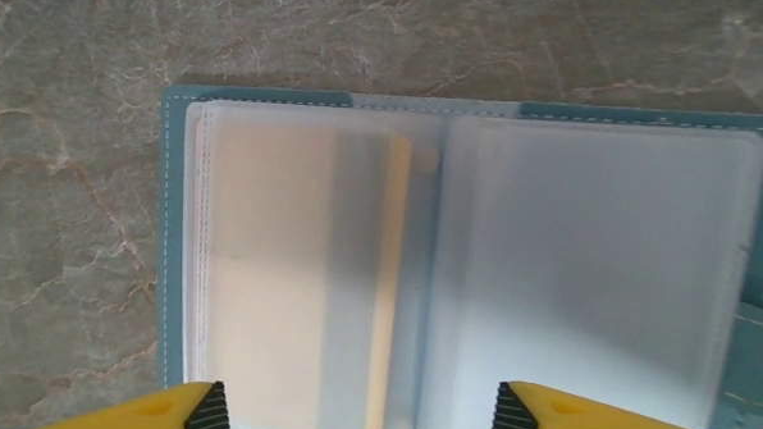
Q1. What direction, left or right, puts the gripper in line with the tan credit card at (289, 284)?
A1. Left.

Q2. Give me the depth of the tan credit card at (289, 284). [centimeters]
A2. 13 centimetres.

